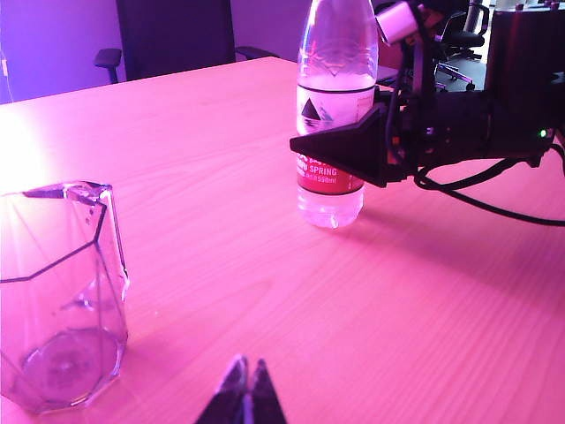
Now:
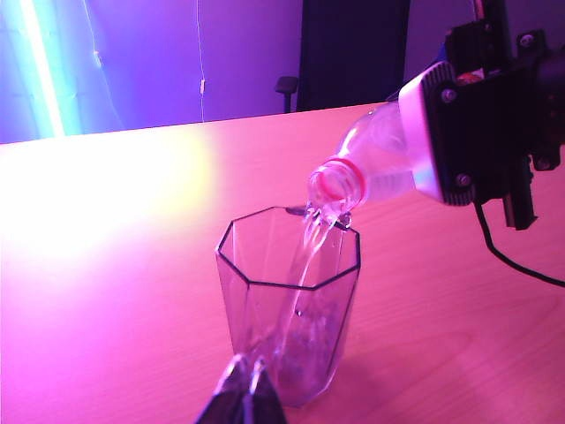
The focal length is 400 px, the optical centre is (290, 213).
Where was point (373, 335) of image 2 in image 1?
[174, 306]
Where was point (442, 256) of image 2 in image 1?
[249, 214]
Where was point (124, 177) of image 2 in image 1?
out of view
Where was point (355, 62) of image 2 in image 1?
[181, 28]
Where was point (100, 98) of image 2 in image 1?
out of view
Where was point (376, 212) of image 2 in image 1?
[187, 181]
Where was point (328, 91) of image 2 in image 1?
[158, 61]
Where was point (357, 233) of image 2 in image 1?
[105, 207]
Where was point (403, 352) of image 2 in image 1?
[202, 316]
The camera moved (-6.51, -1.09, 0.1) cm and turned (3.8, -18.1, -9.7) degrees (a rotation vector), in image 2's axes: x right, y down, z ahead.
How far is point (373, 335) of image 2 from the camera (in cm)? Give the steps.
Match in image 1: (174, 306)
Lens distortion: small
With the camera's turn undone = (174, 306) rotated by (-3.8, 18.1, 9.7) degrees = (286, 320)
Disparity in x = 286 - 373 = -87 px
Pixels from centre = 286 - 290 = -4 px
Depth = (focal length * move right - pixels from centre * move ahead) / disparity = (400 * (-6.51) - (-4) * 0.1) / (-87) = (-2604 - (-0.4)) / (-87) = -2603.6 / (-87) = 29.9 cm
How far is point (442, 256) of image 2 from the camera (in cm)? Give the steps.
Match in image 1: (249, 214)
Lens distortion: small
With the camera's turn undone = (249, 214) rotated by (-3.8, 18.1, 9.7) degrees = (374, 245)
Disparity in x = 374 - 442 = -68 px
Pixels from centre = 374 - 290 = 84 px
Depth = (focal length * move right - pixels from centre * move ahead) / disparity = (400 * (-6.51) - 84 * 0.1) / (-68) = (-2604 - 8.4) / (-68) = -2612.4 / (-68) = 38.4 cm
